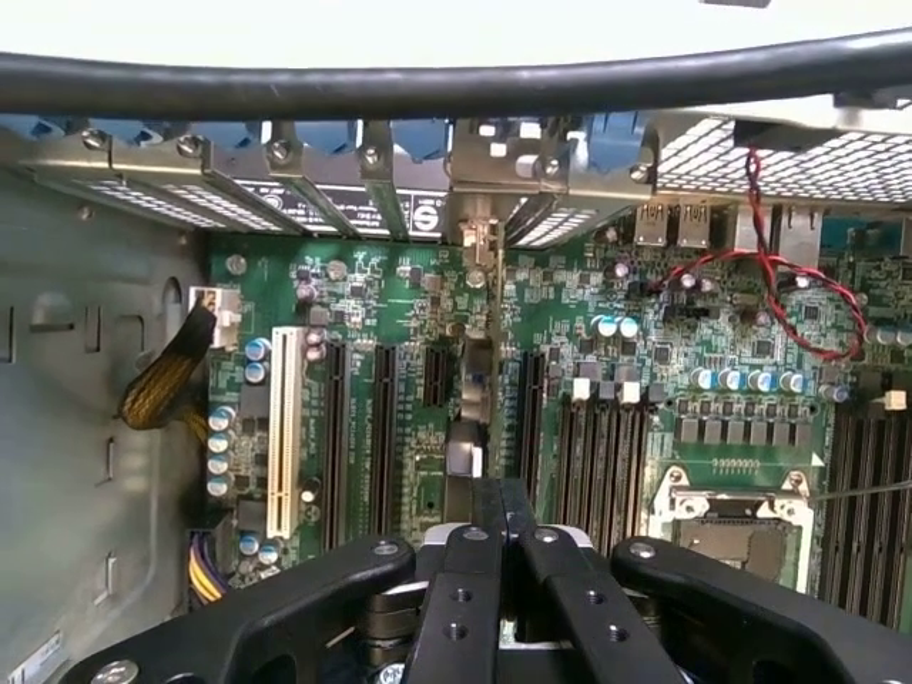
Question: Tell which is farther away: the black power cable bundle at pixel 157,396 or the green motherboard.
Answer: The green motherboard.

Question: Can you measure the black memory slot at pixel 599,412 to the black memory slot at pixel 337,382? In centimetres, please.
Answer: 10.9 cm.

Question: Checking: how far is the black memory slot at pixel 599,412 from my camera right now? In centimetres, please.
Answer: 23.2 cm.

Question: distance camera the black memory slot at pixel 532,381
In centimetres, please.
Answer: 23.5 cm.

